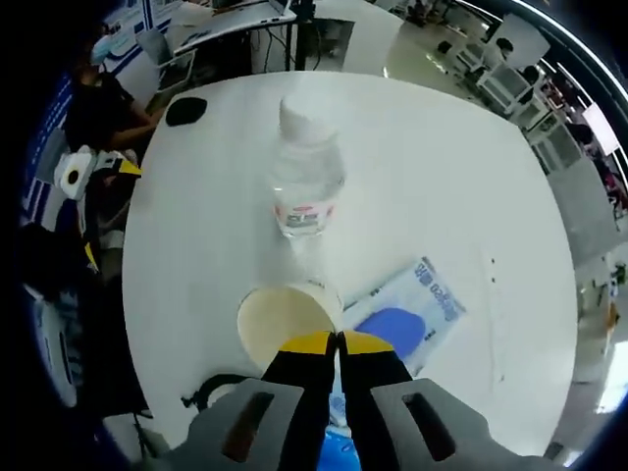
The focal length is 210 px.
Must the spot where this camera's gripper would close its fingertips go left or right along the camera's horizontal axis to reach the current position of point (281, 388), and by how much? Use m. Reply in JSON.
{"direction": "left", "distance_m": 0.030}

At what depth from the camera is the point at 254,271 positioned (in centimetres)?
23.0

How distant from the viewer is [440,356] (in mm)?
227

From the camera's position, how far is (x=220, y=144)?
10.75 inches

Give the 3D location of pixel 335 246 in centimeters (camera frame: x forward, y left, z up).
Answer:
(25.2, -0.4, -0.8)

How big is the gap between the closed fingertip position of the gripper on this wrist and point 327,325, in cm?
2.1

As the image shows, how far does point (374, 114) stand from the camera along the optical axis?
336 mm

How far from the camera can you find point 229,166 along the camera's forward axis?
264mm

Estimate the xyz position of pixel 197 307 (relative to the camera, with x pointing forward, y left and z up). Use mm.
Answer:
(206, 165, -83)

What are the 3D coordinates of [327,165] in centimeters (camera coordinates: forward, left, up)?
(12.2, 0.3, 4.6)

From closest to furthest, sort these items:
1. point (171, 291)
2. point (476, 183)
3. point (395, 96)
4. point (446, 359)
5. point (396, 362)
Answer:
point (396, 362), point (171, 291), point (446, 359), point (476, 183), point (395, 96)

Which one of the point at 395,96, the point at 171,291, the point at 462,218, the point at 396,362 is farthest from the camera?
the point at 395,96

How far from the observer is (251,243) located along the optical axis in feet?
0.783

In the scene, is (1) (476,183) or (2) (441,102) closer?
(1) (476,183)

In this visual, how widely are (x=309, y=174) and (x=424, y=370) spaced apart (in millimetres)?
273

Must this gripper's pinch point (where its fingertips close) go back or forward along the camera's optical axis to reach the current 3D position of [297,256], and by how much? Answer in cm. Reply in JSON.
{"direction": "forward", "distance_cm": 11.5}

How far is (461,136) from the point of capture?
0.368 meters

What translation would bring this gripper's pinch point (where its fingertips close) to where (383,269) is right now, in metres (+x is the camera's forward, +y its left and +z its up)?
(0.125, -0.052, 0.019)

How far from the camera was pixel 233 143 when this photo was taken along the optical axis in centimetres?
27.6

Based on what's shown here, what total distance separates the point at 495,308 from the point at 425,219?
8.04 inches

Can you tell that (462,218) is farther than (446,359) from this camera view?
Yes

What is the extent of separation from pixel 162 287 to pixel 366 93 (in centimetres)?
50.2

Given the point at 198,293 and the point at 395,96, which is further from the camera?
the point at 395,96

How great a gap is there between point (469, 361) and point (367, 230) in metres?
0.263

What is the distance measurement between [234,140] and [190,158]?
0.258 feet

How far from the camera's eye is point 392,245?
0.263m

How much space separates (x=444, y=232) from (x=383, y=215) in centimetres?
10.4
